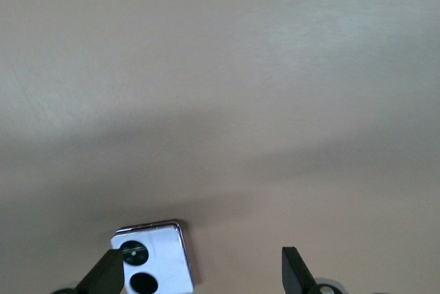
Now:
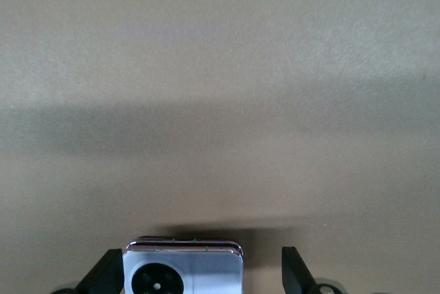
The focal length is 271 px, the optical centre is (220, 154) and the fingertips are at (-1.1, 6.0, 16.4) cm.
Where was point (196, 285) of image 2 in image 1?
[155, 248]
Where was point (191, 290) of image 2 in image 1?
[152, 252]
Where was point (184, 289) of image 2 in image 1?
[148, 251]
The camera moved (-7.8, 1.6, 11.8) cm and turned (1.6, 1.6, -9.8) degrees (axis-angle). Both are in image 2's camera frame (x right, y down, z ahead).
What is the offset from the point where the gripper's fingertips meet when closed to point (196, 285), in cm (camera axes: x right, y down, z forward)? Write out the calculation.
Match in image 1: (155, 248)
Lens distortion: small
Without the rotation = (155, 248) rotated by (-1.6, -1.6, 9.8) degrees = (130, 244)
Parallax in x = 130 - 196 = -66 px
Pixels from centre = 130 - 220 = -90 px
Depth = (focal length * move right - pixels from centre * move ahead) / parallax = (271 * (-7.8) - (-90) * 11.8) / (-66) = (-2113.8 - (-1062)) / (-66) = -1051.8 / (-66) = 15.9 cm
Right of the camera = (x - centre x) * depth / focal length = (196 - 220) * 15.9 / 271 = -1.4 cm
Down from the camera = (y - centre y) * depth / focal length = (285 - 154) * 15.9 / 271 = 7.7 cm
From the fingertips = (right, down, depth) - fingertips = (-1.4, 7.7, 15.9) - (-1.1, 6.0, 16.4) = (-0.3, 1.7, -0.5) cm
Between the fingers? maybe
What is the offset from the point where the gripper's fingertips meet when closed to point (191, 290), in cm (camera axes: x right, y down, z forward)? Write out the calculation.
Match in image 1: (152, 252)
Lens distortion: small
Without the rotation = (152, 252) rotated by (-1.6, -1.6, 9.8) degrees = (127, 248)
Parallax in x = 127 - 191 = -64 px
Pixels from centre = 127 - 220 = -93 px
Depth = (focal length * move right - pixels from centre * move ahead) / parallax = (271 * (-7.8) - (-93) * 11.8) / (-64) = (-2113.8 - (-1097.4)) / (-64) = -1016.4 / (-64) = 15.9 cm
Right of the camera = (x - centre x) * depth / focal length = (191 - 220) * 15.9 / 271 = -1.7 cm
Down from the camera = (y - centre y) * depth / focal length = (290 - 154) * 15.9 / 271 = 8.0 cm
From the fingertips = (right, down, depth) - fingertips = (-1.7, 8.0, 15.9) - (-1.1, 6.0, 16.4) = (-0.6, 2.0, -0.5) cm
Between the fingers? no
